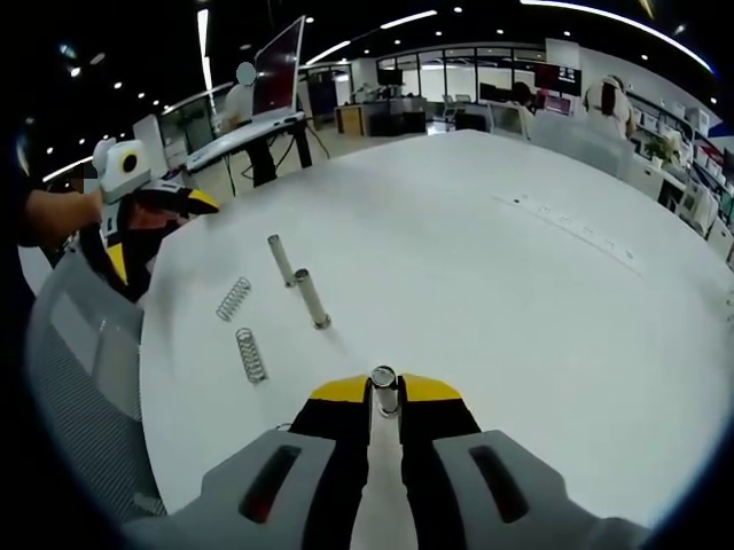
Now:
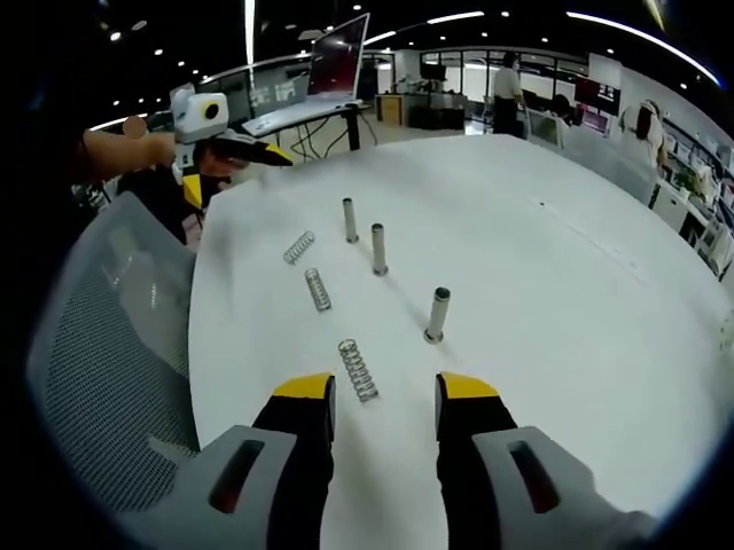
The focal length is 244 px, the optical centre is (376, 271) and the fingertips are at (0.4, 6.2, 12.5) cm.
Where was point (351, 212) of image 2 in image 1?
[281, 251]
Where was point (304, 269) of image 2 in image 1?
[236, 329]
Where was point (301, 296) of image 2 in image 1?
[234, 362]
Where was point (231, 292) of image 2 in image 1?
[173, 356]
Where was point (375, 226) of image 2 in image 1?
[300, 273]
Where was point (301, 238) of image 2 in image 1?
[234, 288]
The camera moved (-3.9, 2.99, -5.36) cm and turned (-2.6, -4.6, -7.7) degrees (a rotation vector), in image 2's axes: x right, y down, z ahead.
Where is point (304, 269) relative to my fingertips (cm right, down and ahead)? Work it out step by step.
Match in image 1: (236, 329)
Lens distortion: too large to triangulate
Estimated depth ≈ 27.6 cm
Right of the camera ≈ -8.4 cm
Down from the camera ≈ -0.2 cm
Offset = (right, down, depth) - fingertips = (-8.4, -0.2, 27.6) - (0.4, 6.2, 12.5) = (-8.8, -6.4, 15.1) cm
Between the fingers? no
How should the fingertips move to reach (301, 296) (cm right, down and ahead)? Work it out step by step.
Match in image 1: (234, 362)
Lens distortion: too large to triangulate
Estimated depth ≈ 24.6 cm
Right of the camera ≈ -7.9 cm
Down from the camera ≈ 2.6 cm
Offset = (right, down, depth) - fingertips = (-7.9, 2.6, 24.6) - (0.4, 6.2, 12.5) = (-8.3, -3.6, 12.1) cm
Between the fingers? no
